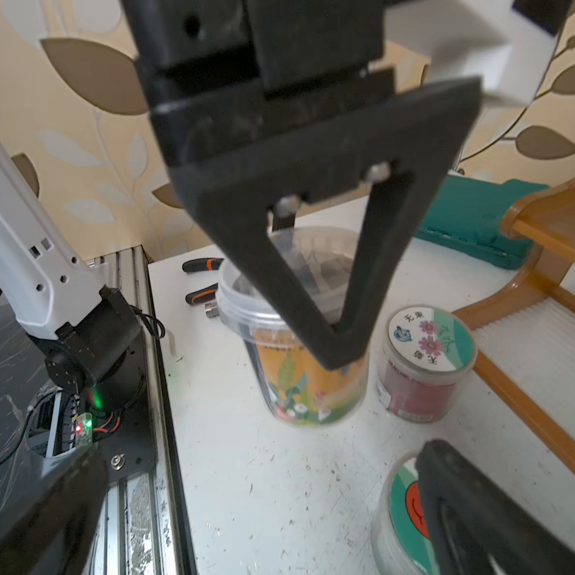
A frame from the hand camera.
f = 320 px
Prompt: From the fingertips, how far forward (along the gripper axis) is the container at pixel [428, 342], in cm? Round it.
Response: Along where the gripper points, the separation between its tips and the container at pixel [428, 342] is 19 centimeters.

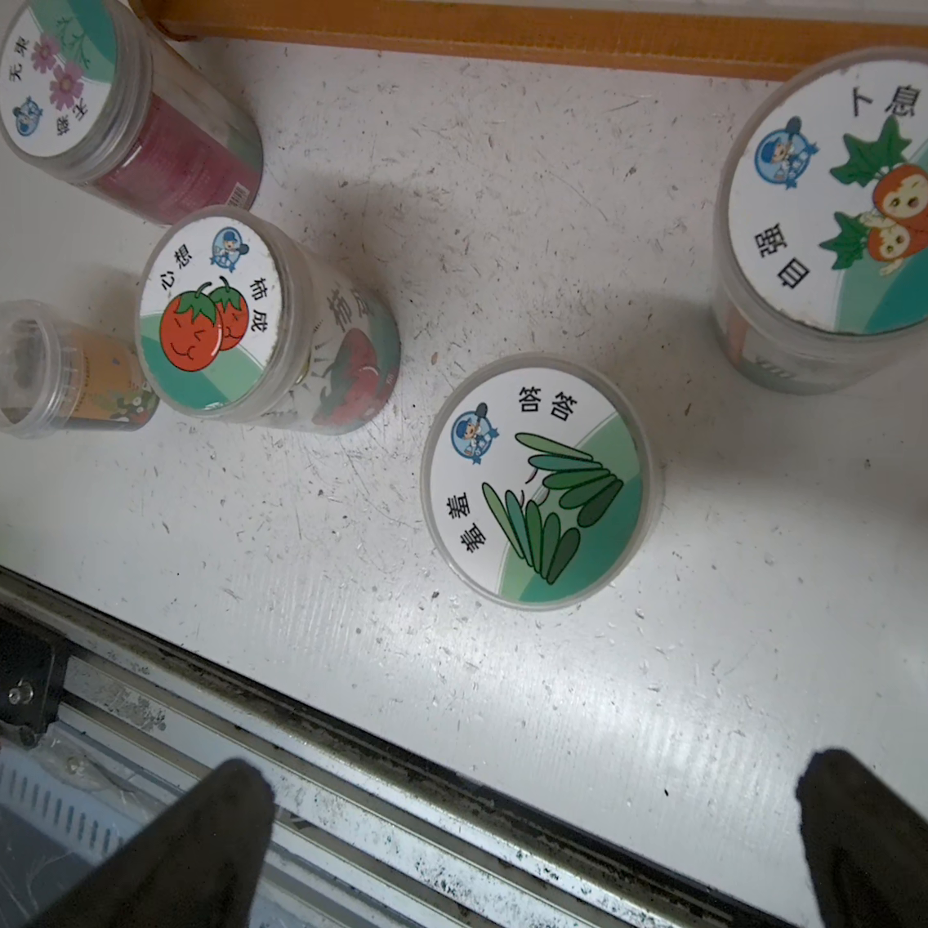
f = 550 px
Prompt: From the fingertips, how far forward (along the gripper axis) is the container at pixel [872, 192], in cm? Round it.
Response: Along where the gripper points, the separation between its tips and the container at pixel [872, 192] is 12 centimeters.

